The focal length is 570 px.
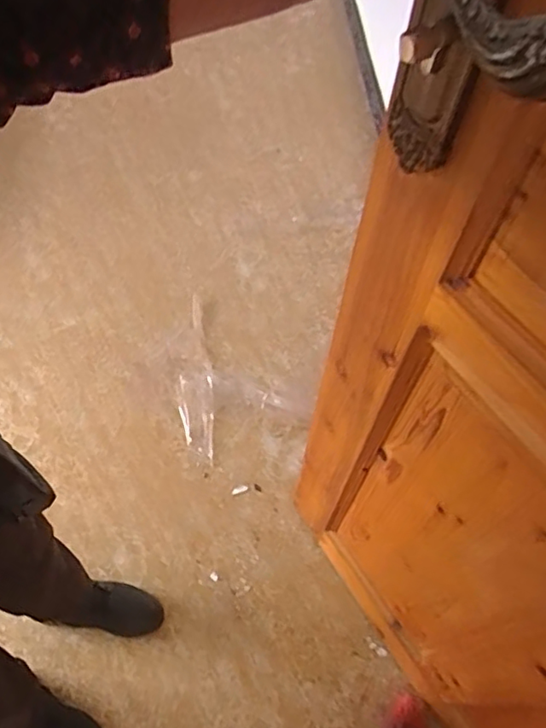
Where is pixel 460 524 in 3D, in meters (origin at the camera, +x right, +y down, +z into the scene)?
(0.203, 0.180, 0.655)

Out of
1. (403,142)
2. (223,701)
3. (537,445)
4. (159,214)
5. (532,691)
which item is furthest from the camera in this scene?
(159,214)

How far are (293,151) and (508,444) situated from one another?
1.377 metres

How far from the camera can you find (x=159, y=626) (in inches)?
41.11

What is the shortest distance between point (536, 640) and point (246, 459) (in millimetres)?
712

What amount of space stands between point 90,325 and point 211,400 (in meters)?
0.374

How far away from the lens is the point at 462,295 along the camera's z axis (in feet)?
1.569

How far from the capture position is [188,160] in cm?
171.2

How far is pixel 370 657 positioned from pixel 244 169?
1.296 m

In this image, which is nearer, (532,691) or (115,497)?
(532,691)

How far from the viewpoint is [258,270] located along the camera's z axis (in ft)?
4.986

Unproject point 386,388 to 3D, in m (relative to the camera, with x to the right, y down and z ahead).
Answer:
(0.118, 0.030, 0.640)

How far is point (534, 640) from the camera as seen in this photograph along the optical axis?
2.050 feet

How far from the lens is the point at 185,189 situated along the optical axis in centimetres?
165.8

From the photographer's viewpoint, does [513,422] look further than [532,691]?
No

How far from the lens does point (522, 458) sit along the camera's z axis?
1.667ft

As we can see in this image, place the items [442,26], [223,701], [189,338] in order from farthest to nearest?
[189,338] → [223,701] → [442,26]

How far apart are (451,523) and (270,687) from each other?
57.1 cm

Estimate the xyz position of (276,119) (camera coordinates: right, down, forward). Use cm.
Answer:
(-0.1, -71.8, 179.3)

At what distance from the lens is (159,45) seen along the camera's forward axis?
35.2 cm

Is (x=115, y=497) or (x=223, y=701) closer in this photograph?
(x=223, y=701)

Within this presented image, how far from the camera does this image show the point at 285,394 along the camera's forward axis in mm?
1334

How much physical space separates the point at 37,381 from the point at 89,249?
0.413 m
